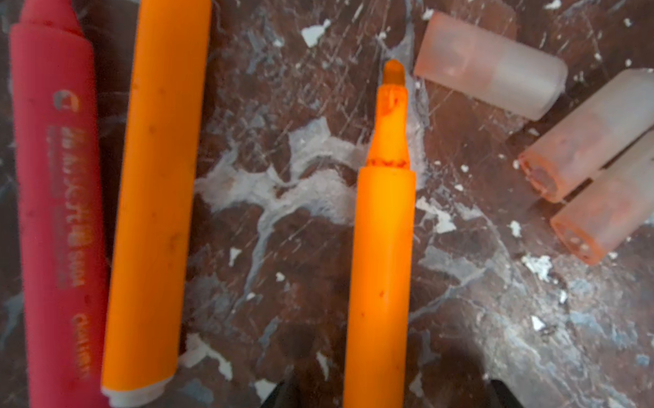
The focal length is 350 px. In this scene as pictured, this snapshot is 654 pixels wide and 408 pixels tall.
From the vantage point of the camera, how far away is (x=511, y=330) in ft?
0.301

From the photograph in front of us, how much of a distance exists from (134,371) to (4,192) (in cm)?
6.0

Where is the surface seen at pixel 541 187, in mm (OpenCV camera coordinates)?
(58, -4, 86)

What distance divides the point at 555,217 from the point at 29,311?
0.435 feet

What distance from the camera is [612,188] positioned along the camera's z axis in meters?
0.079

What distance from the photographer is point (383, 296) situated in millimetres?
82

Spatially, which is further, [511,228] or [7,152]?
[7,152]

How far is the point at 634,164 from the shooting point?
7.7cm

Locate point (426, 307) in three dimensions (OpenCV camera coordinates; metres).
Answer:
(0.028, 0.027, 0.096)

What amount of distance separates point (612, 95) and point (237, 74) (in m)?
0.099

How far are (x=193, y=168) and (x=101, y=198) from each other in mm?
26

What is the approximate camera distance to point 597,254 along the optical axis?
78 millimetres

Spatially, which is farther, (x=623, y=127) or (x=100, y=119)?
(x=100, y=119)

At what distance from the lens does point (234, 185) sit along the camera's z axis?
0.103 meters

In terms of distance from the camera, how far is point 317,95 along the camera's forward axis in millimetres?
99

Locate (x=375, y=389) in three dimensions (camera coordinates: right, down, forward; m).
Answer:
(0.012, 0.041, 0.083)

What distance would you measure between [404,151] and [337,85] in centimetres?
2.7

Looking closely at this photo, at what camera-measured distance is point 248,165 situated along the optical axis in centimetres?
10.2

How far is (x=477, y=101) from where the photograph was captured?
0.092 m

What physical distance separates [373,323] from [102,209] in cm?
8.0

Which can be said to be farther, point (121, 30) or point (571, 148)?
point (121, 30)
